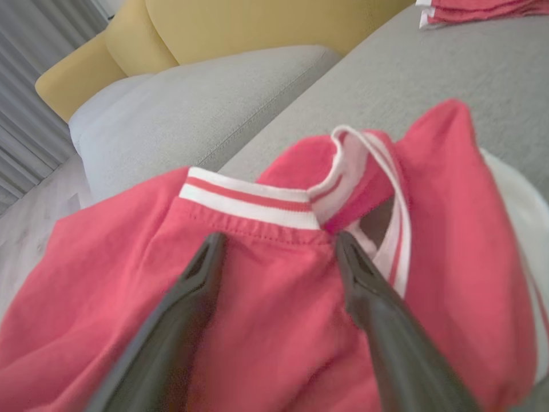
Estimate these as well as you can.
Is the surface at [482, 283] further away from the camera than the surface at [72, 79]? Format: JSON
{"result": false}

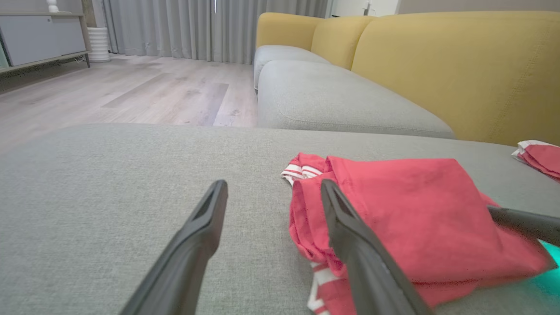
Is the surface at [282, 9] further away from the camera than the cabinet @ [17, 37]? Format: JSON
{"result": true}

